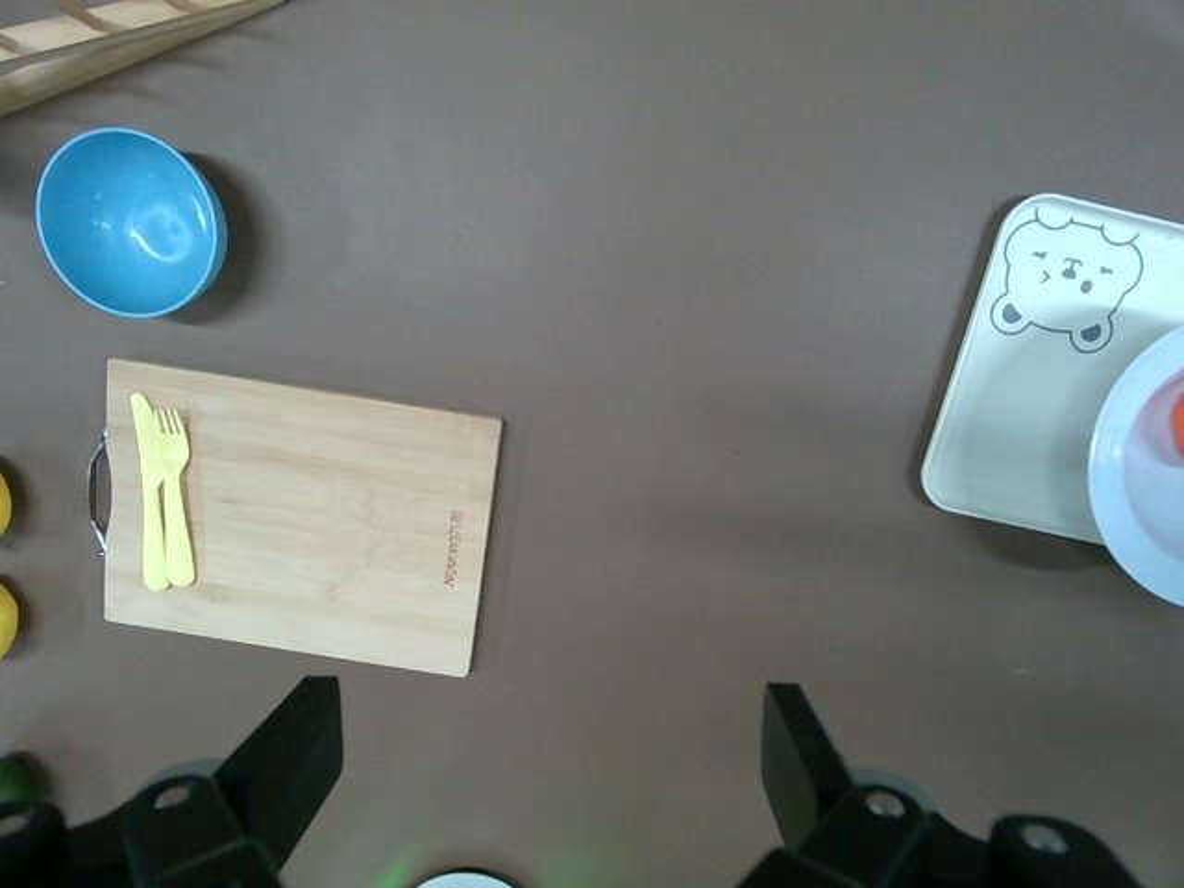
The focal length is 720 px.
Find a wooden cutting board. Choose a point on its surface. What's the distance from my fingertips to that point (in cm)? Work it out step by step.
Where the fingertips would meet: at (552, 723), depth ≈ 16.4 cm
Wooden cutting board: at (339, 507), depth ≈ 61.4 cm
Forward = object depth − fingertip depth = 61.4 − 16.4 = 45.0 cm
Right of the fingertips ≈ -21.1 cm
Down from the fingertips ≈ -1.4 cm
Straight-line distance = √(forward² + right² + down²) = √(45.0² + (-21.1)² + (-1.4)²) = 49.7 cm
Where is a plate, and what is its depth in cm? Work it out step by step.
Position in the image: (1136, 463)
Edge pixels: (1135, 359), (1135, 579)
Apparent span = 579 − 359 = 220 px
Actual span ≈ 17.5 cm
Distance from the camera = focal length × actual span / apparent span = 720 × 17.5 / 220 = 57.3 cm
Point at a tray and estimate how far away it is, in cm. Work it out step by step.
Position in the image: (1083, 287)
Edge pixels: (1010, 524), (1113, 209)
Apparent span = √((1113 − 1010)² + (524 − 209)²) = 331 px
Actual span ≈ 26.8 cm
Distance from the camera = focal length × actual span / apparent span = 720 × 26.8 / 331 = 58.3 cm
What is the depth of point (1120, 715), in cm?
65.8
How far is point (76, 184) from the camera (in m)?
0.533
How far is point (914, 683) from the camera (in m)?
0.655
